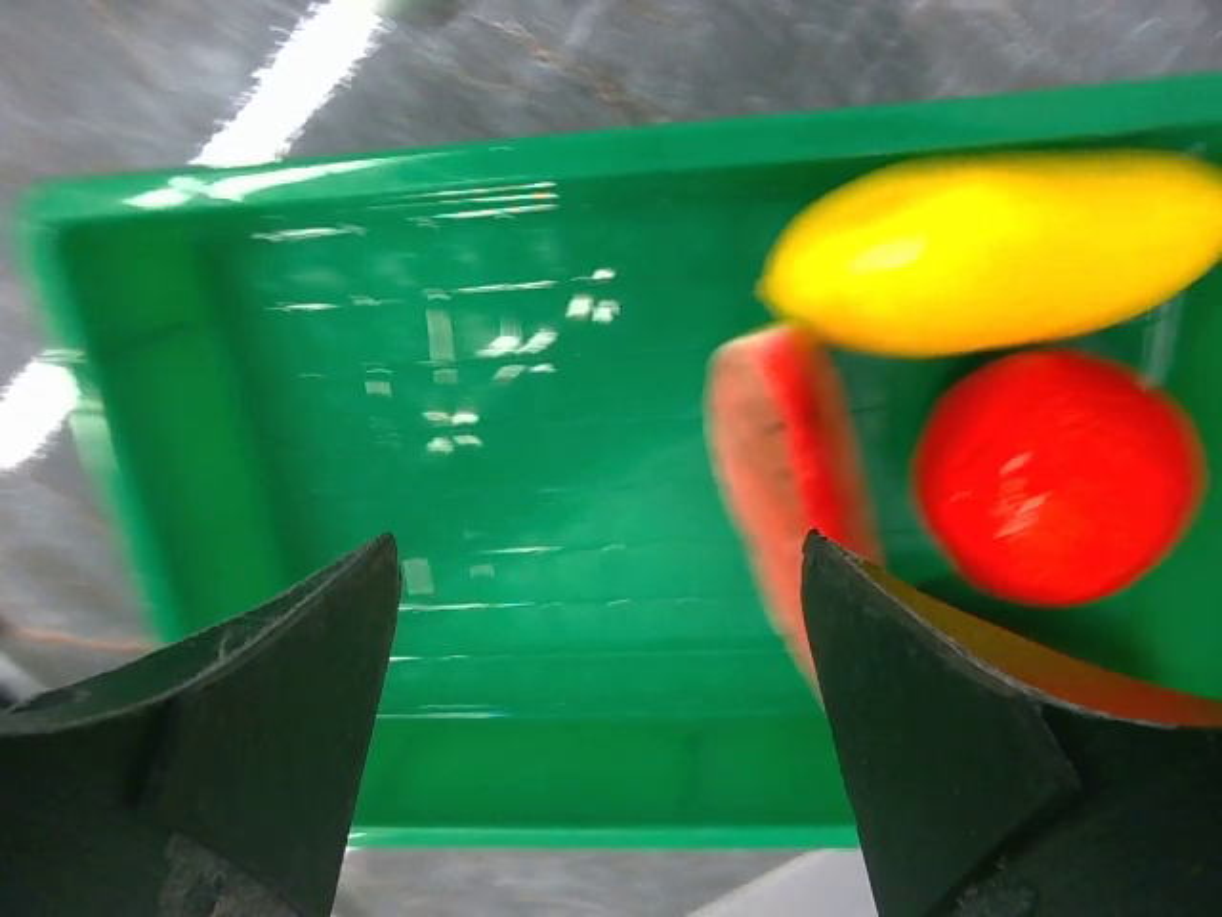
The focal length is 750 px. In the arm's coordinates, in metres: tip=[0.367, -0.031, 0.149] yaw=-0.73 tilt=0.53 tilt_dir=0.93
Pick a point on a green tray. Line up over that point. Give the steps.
Green tray: at (447, 348)
Going straight down, the gripper lands at: (620, 397)
Error right in the picture ≈ -0.063 m
Error up in the picture ≈ 0.018 m
Picture right, in the arm's axes = (cos(yaw), sin(yaw)) = (cos(-0.73), sin(-0.73)) = (0.745, -0.667)
Picture up, in the arm's axes = (-sin(yaw), cos(yaw)) = (0.667, 0.745)
Move = error right · picture right + error up · picture up = -0.063 · (0.745, -0.667) + 0.018 · (0.667, 0.745) = (-0.035, 0.055) m
Goal = tip + move = (0.367, -0.031) + (-0.035, 0.055) = (0.332, 0.024) m
Length of the move = √((-0.035)² + 0.055²) = 0.065 m
Lined up already (within 0.02 m)? 0.065 ≥ 0.02, so no
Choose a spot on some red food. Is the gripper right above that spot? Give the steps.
Red food: at (1058, 469)
Going straight down, the gripper lands at: (620, 397)
Error right in the picture ≈ 0.127 m
Error up in the picture ≈ -0.003 m
Picture right, in the arm's axes = (cos(yaw), sin(yaw)) = (cos(-0.73), sin(-0.73)) = (0.745, -0.667)
Picture up, in the arm's axes = (-sin(yaw), cos(yaw)) = (0.667, 0.745)
Move = error right · picture right + error up · picture up = 0.127 · (0.745, -0.667) + (-0.003) · (0.667, 0.745) = (0.093, -0.087) m
Goal = tip + move = (0.367, -0.031) + (0.093, -0.087) = (0.460, -0.118) m
Length of the move = √(0.093² + (-0.087)²) = 0.127 m
Lined up (within 0.02 m)? 0.127 ≥ 0.02, so no
